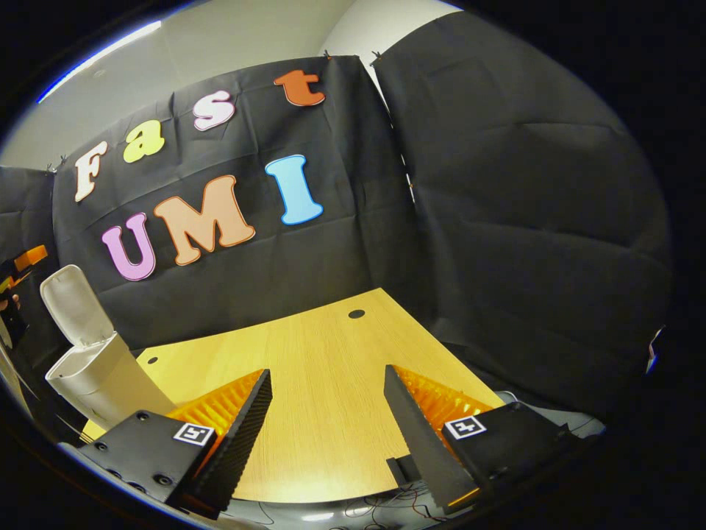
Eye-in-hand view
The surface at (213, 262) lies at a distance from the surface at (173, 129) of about 75.1 cm.
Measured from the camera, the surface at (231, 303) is 84.6 cm away.
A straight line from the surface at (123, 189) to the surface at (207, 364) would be 93.1 cm long.
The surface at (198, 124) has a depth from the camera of 72.5 cm.
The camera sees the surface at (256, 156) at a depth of 79.5 cm.
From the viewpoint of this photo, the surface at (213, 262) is 80.8 cm away.
